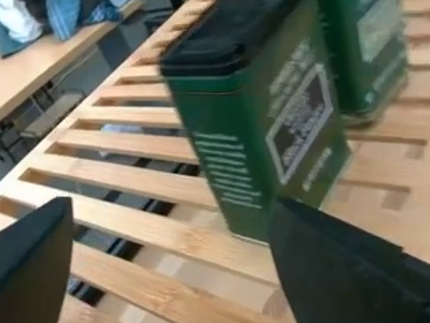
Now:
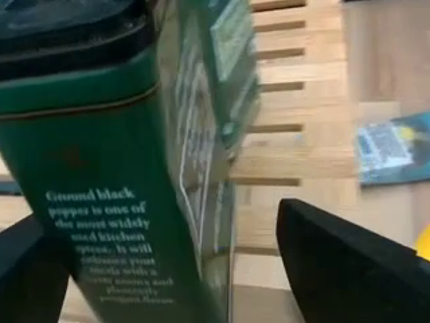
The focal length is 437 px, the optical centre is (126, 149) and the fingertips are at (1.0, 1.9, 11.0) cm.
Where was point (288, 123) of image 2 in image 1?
out of view
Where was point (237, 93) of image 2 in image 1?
[380, 71]
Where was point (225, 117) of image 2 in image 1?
[365, 89]
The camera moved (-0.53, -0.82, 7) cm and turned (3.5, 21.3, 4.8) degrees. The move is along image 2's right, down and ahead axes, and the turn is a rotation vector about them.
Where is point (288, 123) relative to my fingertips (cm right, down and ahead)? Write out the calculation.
In image 1: out of view, so can't triangulate
Depth by eye ≈ 16.3 cm
Right of the camera = (x - centre x) * depth / focal length = (288 - 126) * 16.3 / 437 = 6.0 cm
Down from the camera = (y - centre y) * depth / focal length = (123 - 149) * 16.3 / 437 = -1.0 cm
Offset = (right, down, depth) - fingertips = (6.0, -1.0, 16.3) - (1.0, 1.9, 11.0) = (5.0, -2.9, 5.3) cm
Between the fingers? no
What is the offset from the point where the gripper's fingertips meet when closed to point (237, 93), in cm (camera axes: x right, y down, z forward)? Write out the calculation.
In image 1: (380, 71)
Lens distortion: too large to triangulate
Depth by eye ≈ 14.8 cm
Right of the camera = (x - centre x) * depth / focal length = (237 - 126) * 14.8 / 437 = 3.8 cm
Down from the camera = (y - centre y) * depth / focal length = (93 - 149) * 14.8 / 437 = -1.9 cm
Offset = (right, down, depth) - fingertips = (3.8, -1.9, 14.8) - (1.0, 1.9, 11.0) = (2.8, -3.8, 3.8) cm
Between the fingers? no
